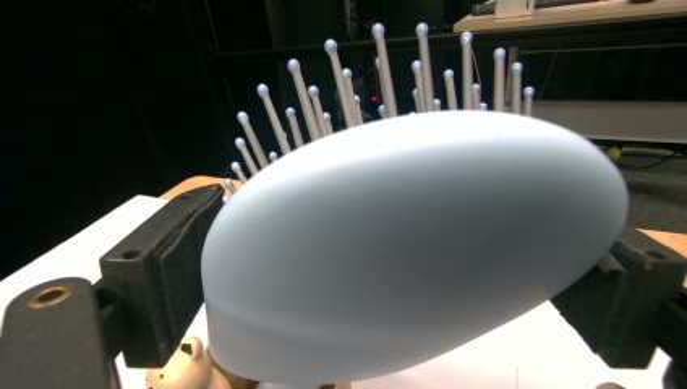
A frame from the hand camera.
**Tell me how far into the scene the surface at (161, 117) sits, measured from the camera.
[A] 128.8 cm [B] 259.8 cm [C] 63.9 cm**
A

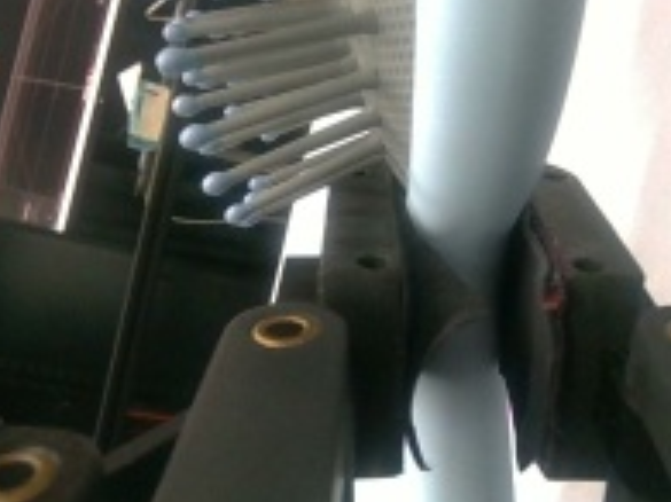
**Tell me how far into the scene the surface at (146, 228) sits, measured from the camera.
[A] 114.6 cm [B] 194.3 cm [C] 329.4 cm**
A

